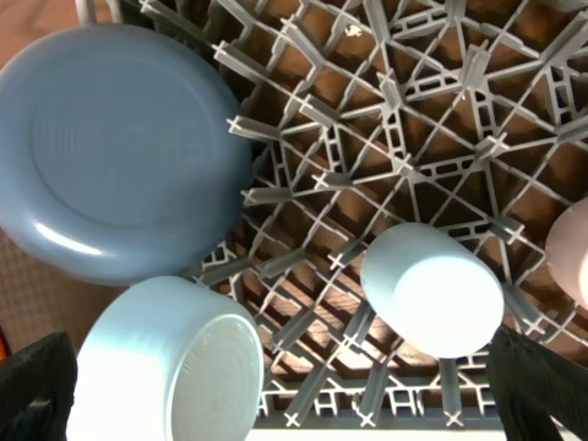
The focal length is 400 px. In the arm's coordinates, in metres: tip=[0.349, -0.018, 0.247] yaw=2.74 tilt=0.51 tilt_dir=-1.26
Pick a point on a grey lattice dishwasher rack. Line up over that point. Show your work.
Grey lattice dishwasher rack: pixel (578, 102)
Where the gripper would land: (376, 261)
Offset right in the picture: about 0.127 m
Offset up in the picture: about 0.107 m
Picture right, in the arm's axes = (cos(yaw), sin(yaw)) = (cos(2.74), sin(2.74)) = (-0.920, 0.391)
Picture up, in the arm's axes = (-sin(yaw), cos(yaw)) = (-0.391, -0.920)
Move = offset right * picture right + offset up * picture up = 0.127 * (-0.920, 0.391) + 0.107 * (-0.391, -0.920) = (-0.159, -0.049) m
New position = tip + move = (0.349, -0.018) + (-0.159, -0.049) = (0.190, -0.067) m
Distance to move = sqrt((-0.159)^2 + (-0.049)^2) = 0.166 m
Lined up before moving (within 0.02 m)? 0.166 >= 0.02, so no
